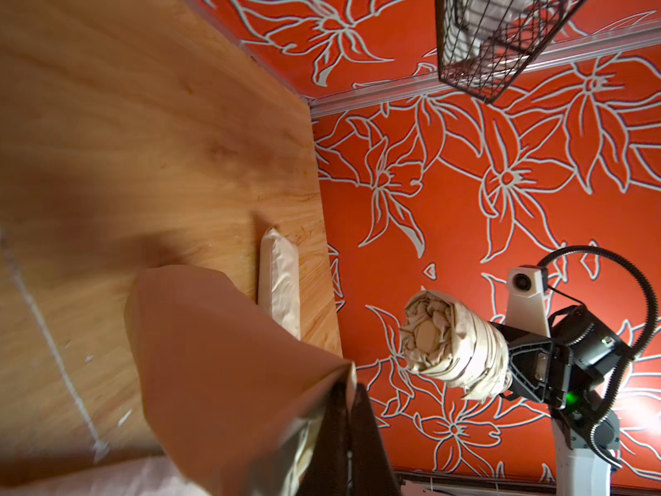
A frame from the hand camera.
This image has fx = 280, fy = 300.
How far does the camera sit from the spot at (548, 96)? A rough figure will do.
Close to 59 cm.
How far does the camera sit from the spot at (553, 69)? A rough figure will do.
Close to 58 cm.
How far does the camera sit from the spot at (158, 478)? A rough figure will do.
Close to 20 cm.
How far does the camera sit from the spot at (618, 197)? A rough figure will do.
Close to 58 cm.
